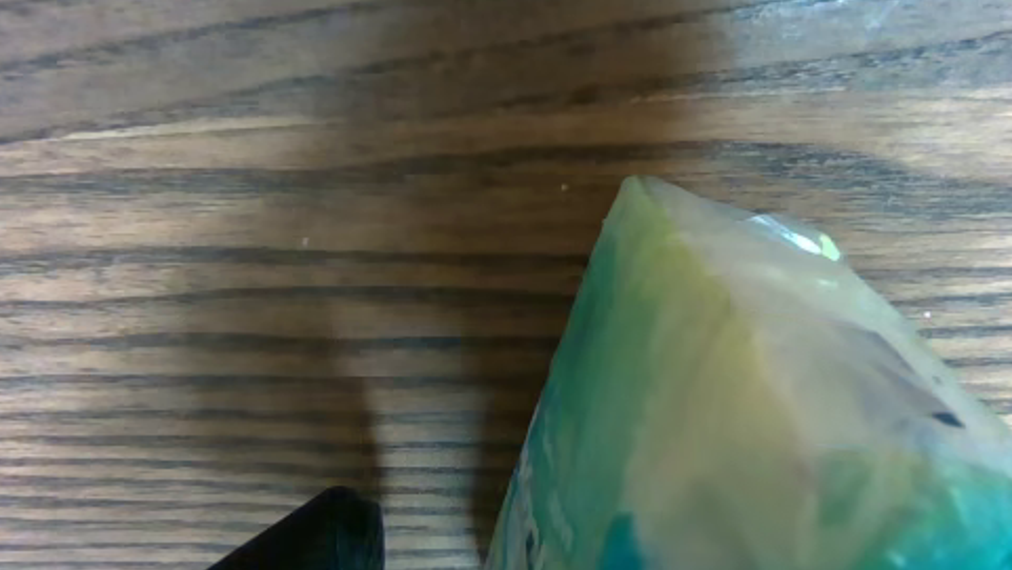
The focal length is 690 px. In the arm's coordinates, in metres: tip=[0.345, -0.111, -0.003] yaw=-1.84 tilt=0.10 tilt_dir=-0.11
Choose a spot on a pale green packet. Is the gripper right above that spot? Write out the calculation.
Pale green packet: at (779, 505)
Spot straight below the gripper: (591, 504)
Offset right in the image: about 0.012 m
Offset up in the image: about 0.038 m
Image right, in the arm's axes = (cos(yaw), sin(yaw)) = (cos(-1.84), sin(-1.84)) = (-0.266, -0.964)
Image up, in the arm's axes = (-sin(yaw), cos(yaw)) = (0.964, -0.266)
Move = offset right * image right + offset up * image up = 0.012 * (-0.266, -0.964) + 0.038 * (0.964, -0.266) = (0.033, -0.022) m
Target = tip + move = (0.345, -0.111) + (0.033, -0.022) = (0.378, -0.133) m
Distance to move = sqrt(0.033^2 + (-0.022)^2) = 0.040 m
Lined up (within 0.02 m)? 0.040 >= 0.02, so no
